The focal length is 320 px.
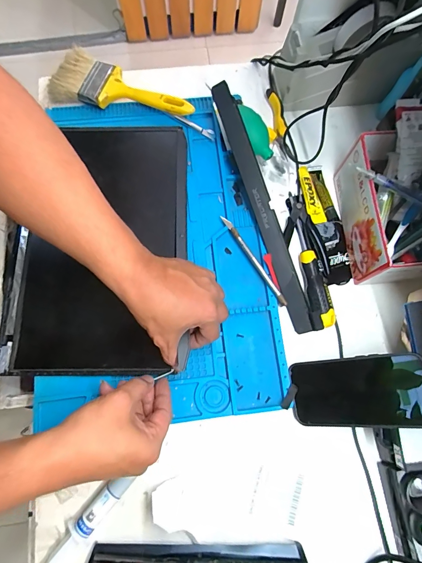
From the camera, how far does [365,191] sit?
15.33 inches

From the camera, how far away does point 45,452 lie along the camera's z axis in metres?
0.265

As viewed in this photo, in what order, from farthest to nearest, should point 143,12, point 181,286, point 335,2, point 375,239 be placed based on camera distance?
point 143,12 > point 335,2 > point 375,239 > point 181,286

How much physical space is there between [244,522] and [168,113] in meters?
0.563

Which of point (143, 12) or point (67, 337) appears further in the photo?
point (143, 12)

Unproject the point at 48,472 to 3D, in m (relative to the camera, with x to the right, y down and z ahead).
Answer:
(-0.134, 0.157, 0.261)

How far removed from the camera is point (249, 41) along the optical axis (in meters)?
1.496

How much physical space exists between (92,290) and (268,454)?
0.302m

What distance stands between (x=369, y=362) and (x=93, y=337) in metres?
0.333

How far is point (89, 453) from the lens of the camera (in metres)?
0.274

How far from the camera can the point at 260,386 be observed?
40.5 cm

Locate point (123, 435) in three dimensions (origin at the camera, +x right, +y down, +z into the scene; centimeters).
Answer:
(-8.0, 14.1, 29.0)

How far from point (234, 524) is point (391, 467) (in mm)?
192

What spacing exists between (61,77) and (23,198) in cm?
32.1

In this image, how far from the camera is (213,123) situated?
49.6 cm

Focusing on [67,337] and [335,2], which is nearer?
[67,337]

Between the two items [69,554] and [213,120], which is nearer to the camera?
[69,554]

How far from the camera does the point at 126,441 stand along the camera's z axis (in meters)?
0.289

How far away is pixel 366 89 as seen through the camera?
1.619ft

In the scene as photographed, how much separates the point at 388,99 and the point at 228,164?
10.92 inches

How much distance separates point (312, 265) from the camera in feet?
1.402

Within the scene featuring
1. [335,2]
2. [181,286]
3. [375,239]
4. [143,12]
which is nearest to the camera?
[181,286]

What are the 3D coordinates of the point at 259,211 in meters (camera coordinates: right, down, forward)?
(0.067, -0.096, 0.437)
